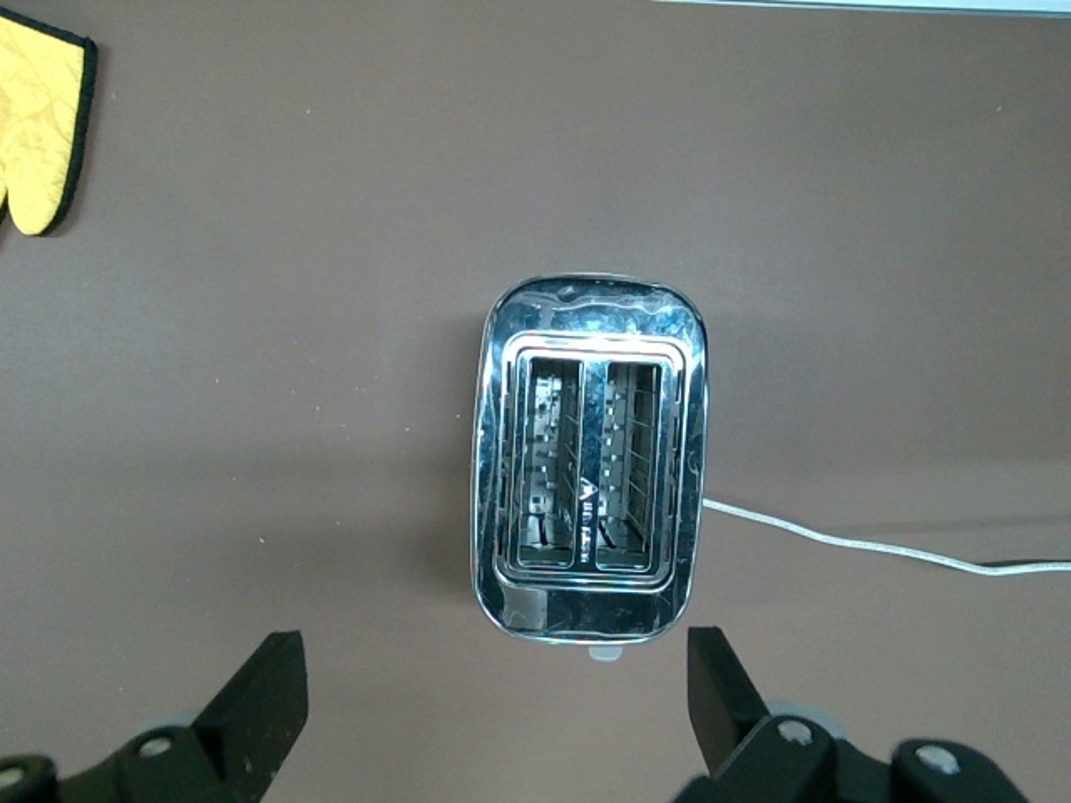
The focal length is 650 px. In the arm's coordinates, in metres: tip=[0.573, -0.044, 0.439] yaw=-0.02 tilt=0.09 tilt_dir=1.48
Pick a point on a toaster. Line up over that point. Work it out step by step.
Toaster: pixel (591, 462)
Going straight down, the gripper lands at: (517, 483)
Error right in the image ≈ 0.050 m
Error up in the image ≈ 0.012 m
Image right, in the arm's axes = (cos(yaw), sin(yaw)) = (cos(-0.02), sin(-0.02)) = (1.000, -0.020)
Image up, in the arm's axes = (-sin(yaw), cos(yaw)) = (0.020, 1.000)
Move = error right * image right + error up * image up = 0.050 * (1.000, -0.020) + 0.012 * (0.020, 1.000) = (0.050, 0.011) m
Target = tip + move = (0.573, -0.044) + (0.050, 0.011) = (0.623, -0.033) m
Distance to move = sqrt(0.050^2 + 0.011^2) = 0.051 m
Lined up to begin with (within 0.02 m)? 0.051 >= 0.02, so no
